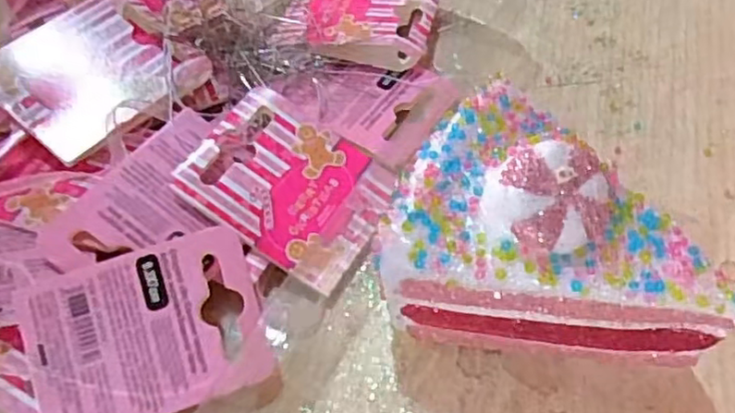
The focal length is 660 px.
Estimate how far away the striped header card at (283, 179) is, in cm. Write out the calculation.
Edges: (212, 128), (368, 243)
Real size ≈ 6.1 cm
Size in pixels = sqrt((368 - 212)^2 + (243 - 128)^2) = 194 px
Distance from the camera = focal length * real size / size in pixels = 660 * 6.1 / 194 = 20.8 cm
